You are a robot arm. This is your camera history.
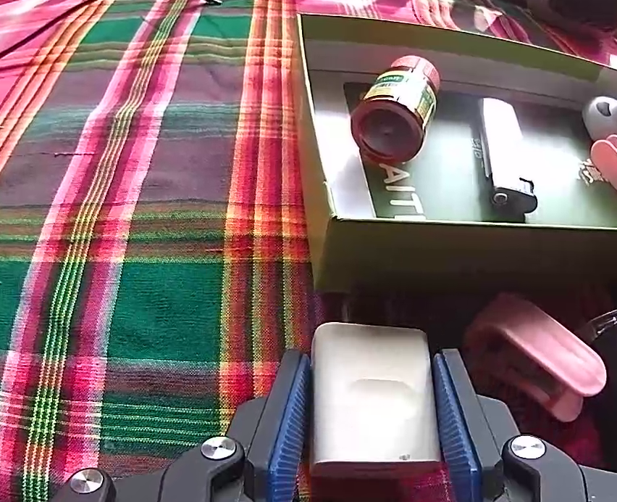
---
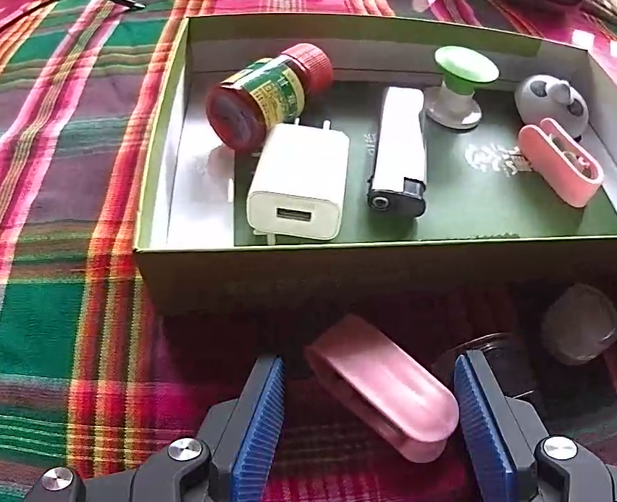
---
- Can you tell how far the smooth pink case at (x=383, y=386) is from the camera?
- 4.5 inches
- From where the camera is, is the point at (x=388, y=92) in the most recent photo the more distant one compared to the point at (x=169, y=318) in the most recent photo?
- Yes
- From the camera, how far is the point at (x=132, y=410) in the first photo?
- 4.7 inches
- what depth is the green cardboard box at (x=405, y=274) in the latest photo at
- 5.4 inches
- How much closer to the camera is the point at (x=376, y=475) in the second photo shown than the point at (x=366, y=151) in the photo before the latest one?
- 2.6 inches
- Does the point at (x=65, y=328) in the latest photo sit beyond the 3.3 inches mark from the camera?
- Yes
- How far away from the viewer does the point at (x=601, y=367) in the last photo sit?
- 5.6 inches
